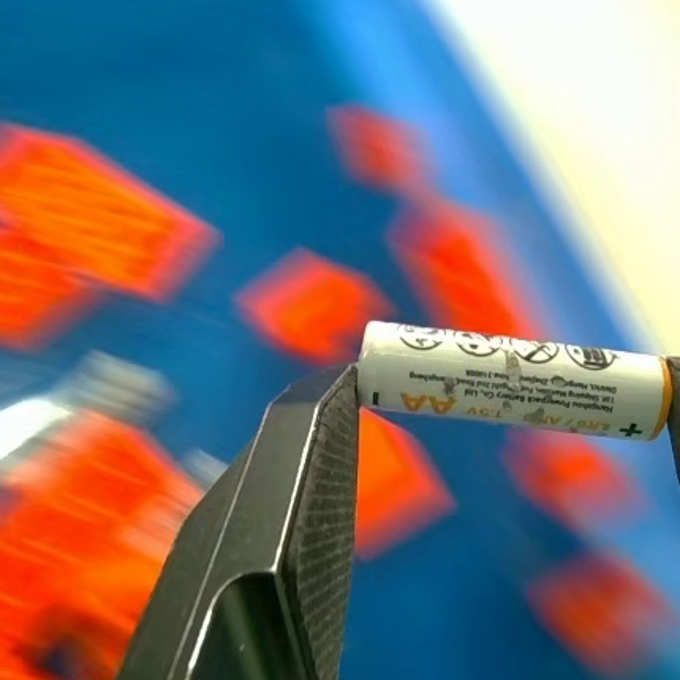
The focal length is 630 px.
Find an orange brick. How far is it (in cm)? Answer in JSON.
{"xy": [56, 188], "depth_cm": 19.5}
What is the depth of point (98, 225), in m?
0.20
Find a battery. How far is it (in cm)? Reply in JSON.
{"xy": [421, 370], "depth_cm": 9.8}
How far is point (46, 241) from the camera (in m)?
0.19
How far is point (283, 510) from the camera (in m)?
0.07
